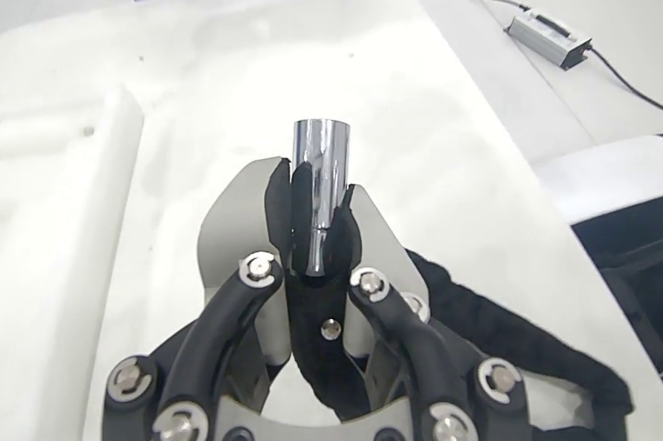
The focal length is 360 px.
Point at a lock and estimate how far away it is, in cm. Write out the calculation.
Position in the image: (318, 214)
Opposite edges: (315, 276), (322, 118)
Size in pixels = √((322 - 315)² + (276 - 118)²) = 158 px
Actual size ≈ 4.9 cm
Distance from the camera = focal length · actual size / size in pixels = 360 · 4.9 / 158 = 11.2 cm
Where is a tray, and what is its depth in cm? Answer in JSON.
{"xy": [12, 241], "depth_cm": 26.4}
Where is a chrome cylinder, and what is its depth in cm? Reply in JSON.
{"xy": [322, 155], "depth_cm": 10.9}
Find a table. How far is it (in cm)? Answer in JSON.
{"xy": [429, 108], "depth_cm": 35.7}
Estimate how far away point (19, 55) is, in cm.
44.9
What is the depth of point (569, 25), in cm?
137.3
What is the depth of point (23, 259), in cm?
25.3
